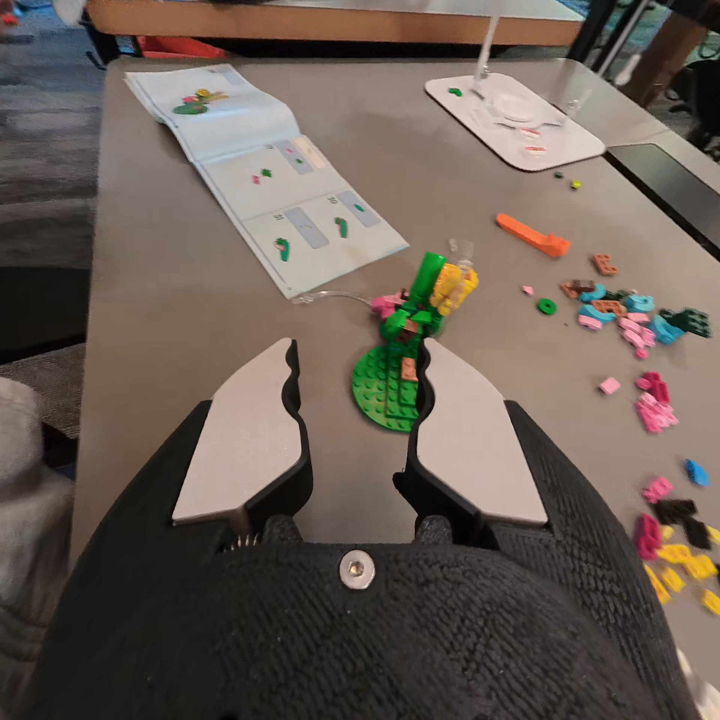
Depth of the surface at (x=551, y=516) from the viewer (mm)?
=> Roughly 61 millimeters from the viewpoint.
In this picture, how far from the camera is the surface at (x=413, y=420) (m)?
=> Depth: 0.198 meters.
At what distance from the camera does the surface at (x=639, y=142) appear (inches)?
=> Around 16.8 inches.
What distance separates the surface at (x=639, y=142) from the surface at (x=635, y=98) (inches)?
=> Somewhere around 100.6 inches.
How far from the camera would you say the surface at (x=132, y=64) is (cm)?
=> It's 37.9 centimeters away.
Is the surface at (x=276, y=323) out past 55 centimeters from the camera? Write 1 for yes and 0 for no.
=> 0
